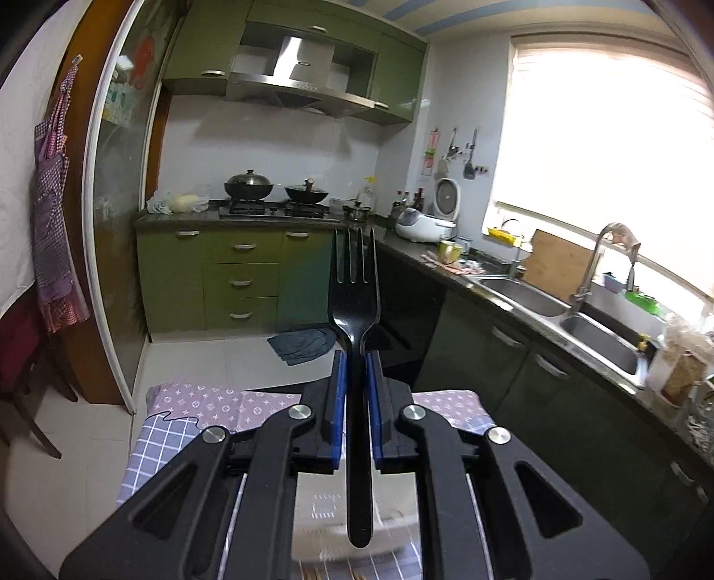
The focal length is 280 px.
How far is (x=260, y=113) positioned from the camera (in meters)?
1.59

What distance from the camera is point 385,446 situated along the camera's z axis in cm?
6.9

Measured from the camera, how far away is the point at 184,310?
143.9cm

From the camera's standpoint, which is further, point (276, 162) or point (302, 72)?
point (276, 162)

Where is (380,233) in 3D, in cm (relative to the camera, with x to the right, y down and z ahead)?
(16.0, -35.3, 160.8)

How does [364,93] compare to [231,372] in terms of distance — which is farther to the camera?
[364,93]

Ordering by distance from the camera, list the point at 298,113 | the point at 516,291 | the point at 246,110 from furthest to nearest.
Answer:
the point at 298,113
the point at 246,110
the point at 516,291

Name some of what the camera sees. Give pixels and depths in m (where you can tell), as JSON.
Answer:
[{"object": "sink", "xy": [536, 299], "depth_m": 0.969}, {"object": "black plastic fork", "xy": [355, 295], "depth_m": 0.143}, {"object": "white utensil holder", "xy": [330, 522], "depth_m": 0.234}, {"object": "glass door", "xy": [116, 223]}]

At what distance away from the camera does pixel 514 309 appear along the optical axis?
782mm

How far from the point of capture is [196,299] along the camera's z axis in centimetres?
144.6

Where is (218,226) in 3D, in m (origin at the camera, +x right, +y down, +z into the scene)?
(-0.739, -0.360, 1.339)

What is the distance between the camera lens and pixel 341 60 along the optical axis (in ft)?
5.13

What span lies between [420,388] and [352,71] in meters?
2.27

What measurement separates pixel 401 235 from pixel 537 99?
1.19 metres

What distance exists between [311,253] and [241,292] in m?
0.49

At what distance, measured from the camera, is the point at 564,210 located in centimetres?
100.6

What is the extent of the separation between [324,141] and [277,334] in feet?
4.94

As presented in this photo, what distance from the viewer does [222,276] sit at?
57.81 inches
